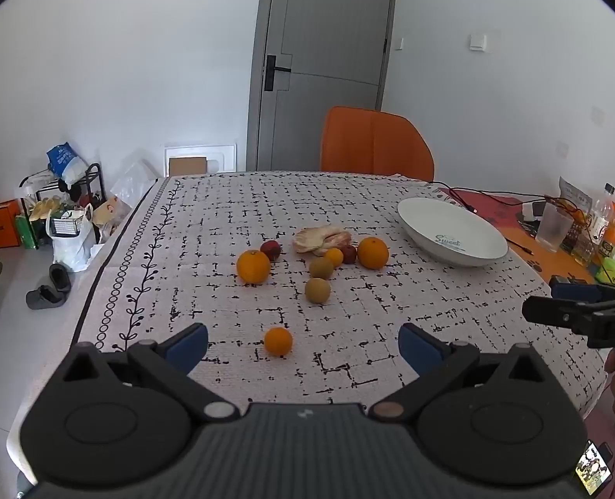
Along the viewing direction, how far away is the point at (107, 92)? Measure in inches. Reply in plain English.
In camera coordinates, the point at (107, 92) has a depth of 50.7 in.
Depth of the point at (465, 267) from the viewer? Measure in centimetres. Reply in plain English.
Relative to the camera, the point at (465, 267) sits at a depth of 40.0 cm.
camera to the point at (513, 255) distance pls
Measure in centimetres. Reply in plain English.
Looking through the camera, the point at (513, 255) is about 44.3 cm away.
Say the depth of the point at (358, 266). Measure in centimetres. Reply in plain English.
In camera coordinates, the point at (358, 266) has a depth of 37.3 cm.
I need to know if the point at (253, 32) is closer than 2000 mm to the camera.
Yes.
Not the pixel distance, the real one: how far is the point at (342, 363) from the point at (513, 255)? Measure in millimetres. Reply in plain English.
Between the point at (342, 363) and the point at (513, 255), the distance is 419 mm.
